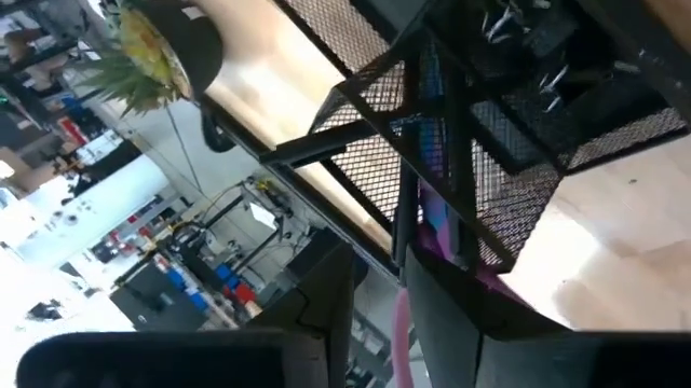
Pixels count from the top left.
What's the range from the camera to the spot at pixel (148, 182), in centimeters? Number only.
434.7
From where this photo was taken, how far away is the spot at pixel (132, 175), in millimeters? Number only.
4263
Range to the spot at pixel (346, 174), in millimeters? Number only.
177
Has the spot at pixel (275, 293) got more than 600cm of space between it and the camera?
No.
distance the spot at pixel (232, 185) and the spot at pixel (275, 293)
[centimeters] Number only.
137.6
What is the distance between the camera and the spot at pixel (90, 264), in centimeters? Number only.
405.8
